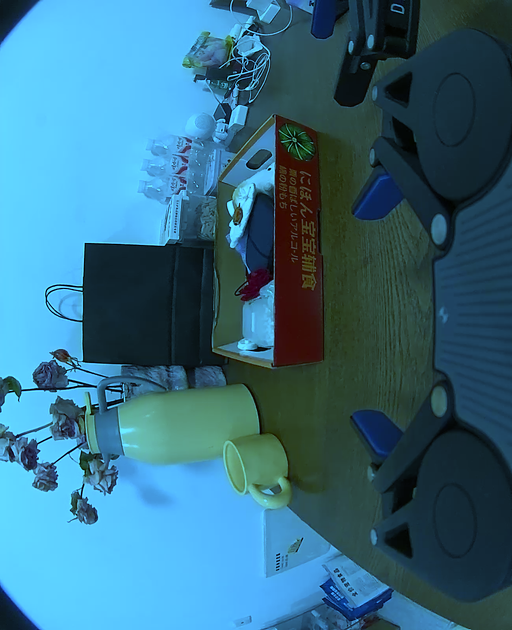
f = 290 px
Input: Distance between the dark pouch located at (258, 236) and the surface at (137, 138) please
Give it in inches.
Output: Approximately 22.5in
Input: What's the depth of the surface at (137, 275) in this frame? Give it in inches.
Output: Approximately 21.7in
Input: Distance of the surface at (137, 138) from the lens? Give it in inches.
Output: Approximately 24.6in
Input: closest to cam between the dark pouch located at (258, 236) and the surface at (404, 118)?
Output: The surface at (404, 118)
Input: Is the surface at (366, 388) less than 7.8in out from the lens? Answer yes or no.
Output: No
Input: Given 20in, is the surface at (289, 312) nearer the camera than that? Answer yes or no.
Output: Yes
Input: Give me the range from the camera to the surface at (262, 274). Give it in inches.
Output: Approximately 15.7in
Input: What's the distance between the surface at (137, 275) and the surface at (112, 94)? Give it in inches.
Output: Approximately 23.6in
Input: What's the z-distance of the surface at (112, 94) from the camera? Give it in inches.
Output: Approximately 22.1in
